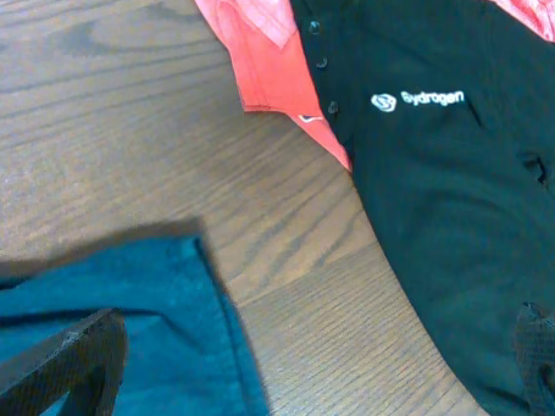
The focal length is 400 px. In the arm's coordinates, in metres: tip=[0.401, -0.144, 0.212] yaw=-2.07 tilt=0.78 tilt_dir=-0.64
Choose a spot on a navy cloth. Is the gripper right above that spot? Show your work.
Navy cloth: at (190, 371)
Spot straight below the gripper: (274, 337)
Offset right in the picture ≈ -0.059 m
Offset up in the picture ≈ -0.023 m
Picture right, in the arm's axes = (cos(yaw), sin(yaw)) = (cos(-2.07), sin(-2.07)) = (-0.479, -0.878)
Picture up, in the arm's axes = (-sin(yaw), cos(yaw)) = (0.878, -0.479)
Move = offset right · picture right + offset up · picture up = -0.059 · (-0.479, -0.878) + (-0.023) · (0.878, -0.479) = (0.008, 0.063) m
Target = tip + move = (0.401, -0.144) + (0.008, 0.063) = (0.409, -0.081) m
Distance to move = √(0.008² + 0.063²) = 0.064 m
Lined up (within 0.02 m)? 0.064 ≥ 0.02, so no
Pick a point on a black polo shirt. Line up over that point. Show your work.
Black polo shirt: at (472, 121)
Spot straight below the gripper: (274, 337)
Offset right in the picture ≈ 0.169 m
Offset up in the picture ≈ 0.185 m
Picture right, in the arm's axes = (cos(yaw), sin(yaw)) = (cos(-2.07), sin(-2.07)) = (-0.479, -0.878)
Picture up, in the arm's axes = (-sin(yaw), cos(yaw)) = (0.878, -0.479)
Move = offset right · picture right + offset up · picture up = 0.169 · (-0.479, -0.878) + 0.185 · (0.878, -0.479) = (0.081, -0.237) m
Target = tip + move = (0.401, -0.144) + (0.081, -0.237) = (0.482, -0.381) m
Distance to move = √(0.081² + (-0.237)²) = 0.250 m
Lined up already (within 0.02 m)? 0.250 ≥ 0.02, so no
